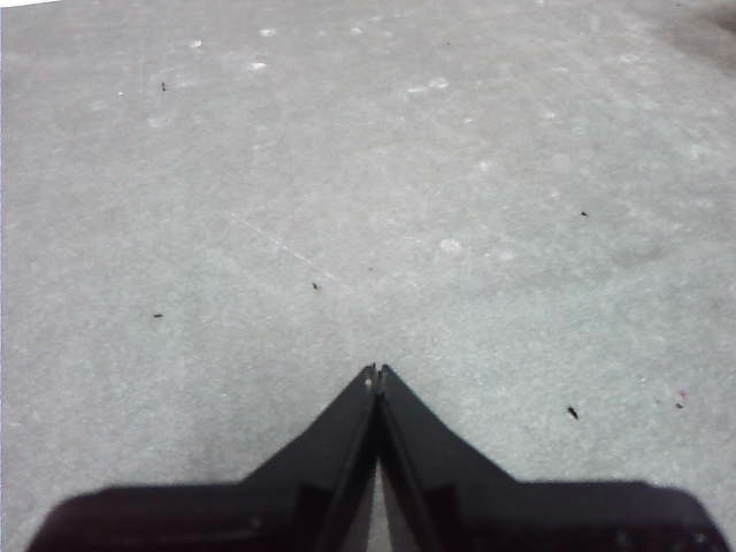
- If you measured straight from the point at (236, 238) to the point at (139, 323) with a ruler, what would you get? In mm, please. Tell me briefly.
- Estimated: 65 millimeters.
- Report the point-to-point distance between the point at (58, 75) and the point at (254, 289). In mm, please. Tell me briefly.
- approx 328 millimeters
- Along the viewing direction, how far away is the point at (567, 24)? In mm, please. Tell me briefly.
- 458 millimeters from the camera.
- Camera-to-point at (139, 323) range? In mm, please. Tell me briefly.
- It's about 234 millimeters away.
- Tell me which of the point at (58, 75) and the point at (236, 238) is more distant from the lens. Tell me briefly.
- I'd go with the point at (58, 75).
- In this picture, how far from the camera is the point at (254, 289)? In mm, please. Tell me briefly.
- That's 245 millimeters.
